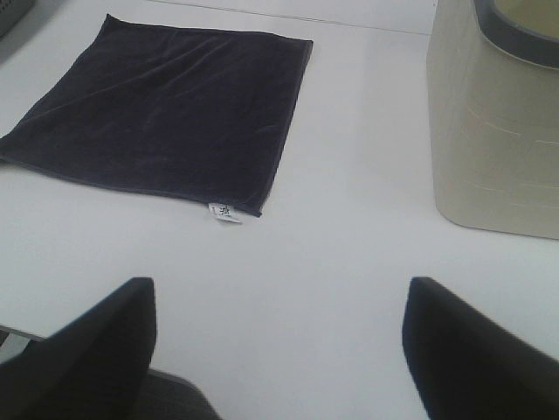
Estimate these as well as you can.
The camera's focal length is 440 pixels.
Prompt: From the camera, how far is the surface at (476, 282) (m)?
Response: 0.387 m

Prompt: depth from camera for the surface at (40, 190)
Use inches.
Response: 18.4 in

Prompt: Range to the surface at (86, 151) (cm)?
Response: 50.0 cm

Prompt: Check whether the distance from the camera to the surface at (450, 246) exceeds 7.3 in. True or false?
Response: True

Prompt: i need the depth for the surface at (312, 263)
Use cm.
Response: 40.3 cm

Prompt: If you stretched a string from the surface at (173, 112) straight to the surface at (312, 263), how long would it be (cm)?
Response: 26.9 cm

